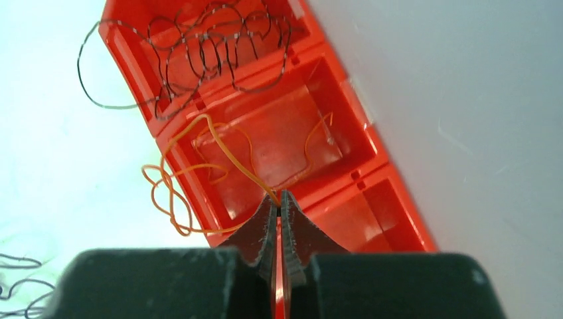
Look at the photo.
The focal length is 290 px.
1. What is the distance between the camera and point (374, 247)? I need it in meters. Return JSON.
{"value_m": 0.320}
2. Estimate the distance from the camera to point (467, 185). I need it in meters. Return JSON.
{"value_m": 0.179}
3. Which one's nearer, point (482, 94) or point (473, 247)? Return JSON.
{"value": "point (482, 94)"}
4. Depth of point (272, 119) from the viewer? I need it in meters. Return JSON.
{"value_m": 0.316}
